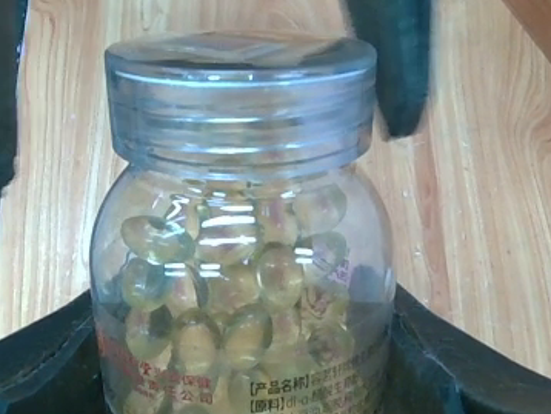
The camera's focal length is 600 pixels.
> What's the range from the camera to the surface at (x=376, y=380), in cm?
The surface at (x=376, y=380) sits about 10.0 cm away.
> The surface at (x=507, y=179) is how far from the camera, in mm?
Roughly 394 mm from the viewpoint.
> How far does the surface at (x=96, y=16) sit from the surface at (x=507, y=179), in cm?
29.8 cm or so.
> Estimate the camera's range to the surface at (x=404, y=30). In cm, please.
It's roughly 9.1 cm from the lens.
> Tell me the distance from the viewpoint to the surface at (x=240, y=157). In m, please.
I'd say 0.078 m.
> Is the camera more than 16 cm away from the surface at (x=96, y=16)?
Yes.
